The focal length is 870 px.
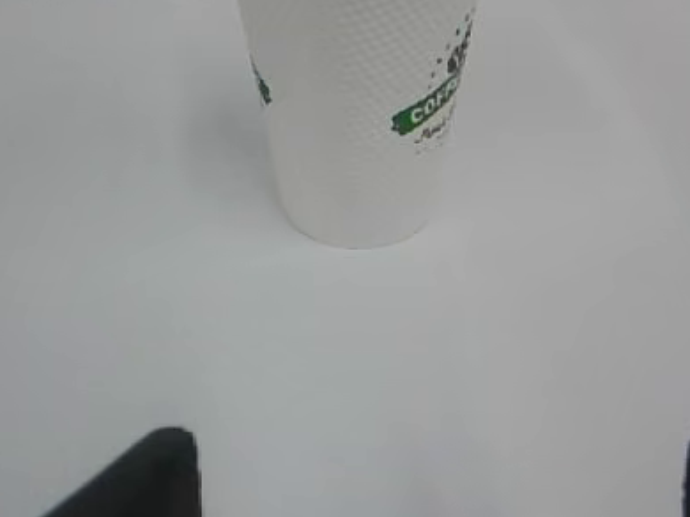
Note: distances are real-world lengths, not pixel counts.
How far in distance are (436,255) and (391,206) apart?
0.026 metres

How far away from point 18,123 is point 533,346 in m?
0.222

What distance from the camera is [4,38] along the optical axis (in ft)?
1.332

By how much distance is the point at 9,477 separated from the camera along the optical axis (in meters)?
0.245

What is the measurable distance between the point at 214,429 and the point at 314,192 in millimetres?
85

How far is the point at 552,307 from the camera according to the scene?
289 mm

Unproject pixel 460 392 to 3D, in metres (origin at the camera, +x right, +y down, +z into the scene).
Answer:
(0.035, 0.041, 0.263)

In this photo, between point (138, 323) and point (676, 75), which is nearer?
point (138, 323)

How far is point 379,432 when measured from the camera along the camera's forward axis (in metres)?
0.253

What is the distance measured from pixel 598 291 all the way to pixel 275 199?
0.124 meters

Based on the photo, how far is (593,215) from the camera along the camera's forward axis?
0.323 metres

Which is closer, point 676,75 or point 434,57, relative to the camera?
point 434,57

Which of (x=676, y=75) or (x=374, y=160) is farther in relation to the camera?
(x=676, y=75)

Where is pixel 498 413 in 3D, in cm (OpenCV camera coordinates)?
(4.6, 4.6, 25.8)

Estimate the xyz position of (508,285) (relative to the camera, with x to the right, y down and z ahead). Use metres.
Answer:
(0.056, 0.009, 0.296)

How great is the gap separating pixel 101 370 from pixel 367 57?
12.3 cm

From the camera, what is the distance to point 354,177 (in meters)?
0.282

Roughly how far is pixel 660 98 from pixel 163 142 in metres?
0.216

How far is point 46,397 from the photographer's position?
10.39 inches

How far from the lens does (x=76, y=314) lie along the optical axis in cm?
28.7

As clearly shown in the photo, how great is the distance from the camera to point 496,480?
0.241 m
